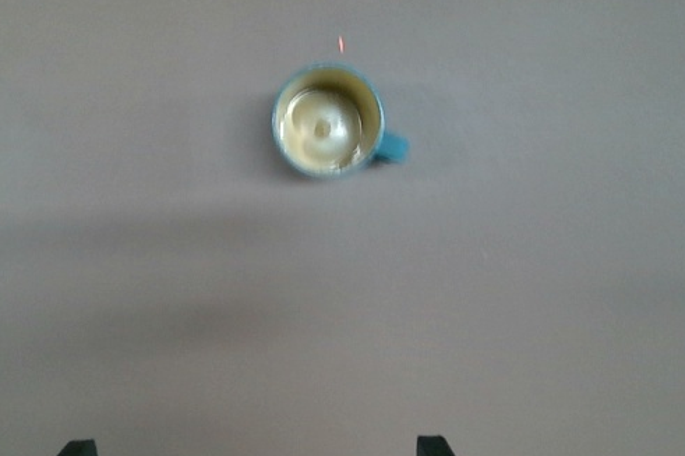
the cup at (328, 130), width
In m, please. approx. 0.093 metres
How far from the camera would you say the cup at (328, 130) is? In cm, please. approx. 48.8 centimetres
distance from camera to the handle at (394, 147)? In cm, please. approx. 47.0 centimetres
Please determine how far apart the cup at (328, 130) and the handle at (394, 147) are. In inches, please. approx. 2.4 inches
